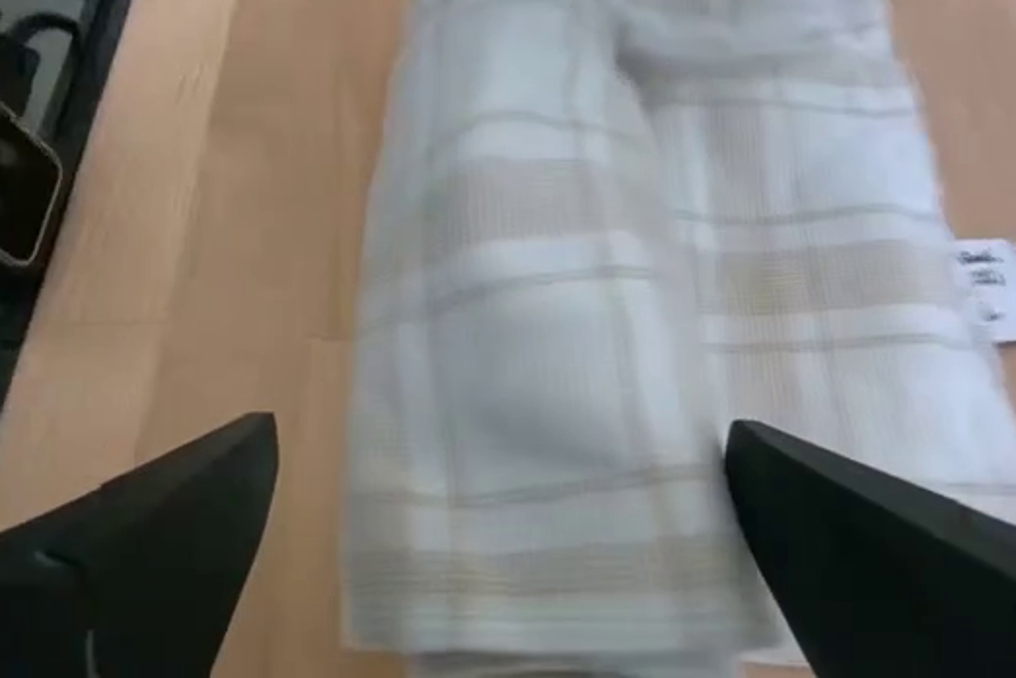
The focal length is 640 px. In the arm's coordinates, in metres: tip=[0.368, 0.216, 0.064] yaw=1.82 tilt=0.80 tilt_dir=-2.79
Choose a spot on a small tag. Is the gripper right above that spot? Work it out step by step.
Small tag: at (1001, 289)
Spot straight below the gripper: (511, 505)
Error right in the image ≈ 0.148 m
Error up in the image ≈ 0.061 m
Image right, in the arm's axes = (cos(yaw), sin(yaw)) = (cos(1.82), sin(1.82)) = (-0.247, 0.969)
Image up, in the arm's axes = (-sin(yaw), cos(yaw)) = (-0.969, -0.247)
Move = error right * image right + error up * image up = 0.148 * (-0.247, 0.969) + 0.061 * (-0.969, -0.247) = (-0.096, 0.128) m
New position = tip + move = (0.368, 0.216) + (-0.096, 0.128) = (0.272, 0.344) m
Distance to move = sqrt((-0.096)^2 + 0.128^2) = 0.160 m
Lined up (within 0.02 m)? 0.160 >= 0.02, so no
